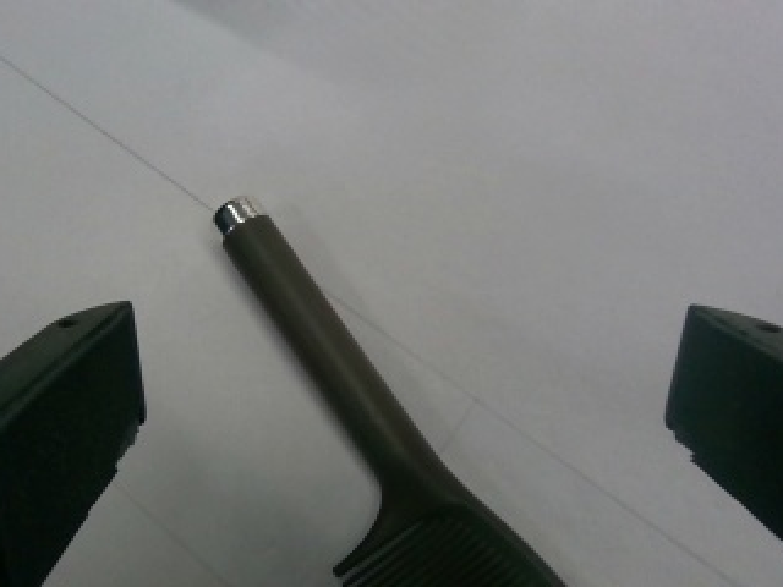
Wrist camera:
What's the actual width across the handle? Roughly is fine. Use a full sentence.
Edge to edge, the handle spans 18mm.
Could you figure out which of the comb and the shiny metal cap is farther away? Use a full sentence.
Of the comb and the shiny metal cap, the more remote from the camera is the shiny metal cap.
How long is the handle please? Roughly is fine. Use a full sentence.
The longest side of the handle is approximately 105mm.
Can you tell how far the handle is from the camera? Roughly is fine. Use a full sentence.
The distance from the camera to the handle is 157mm.
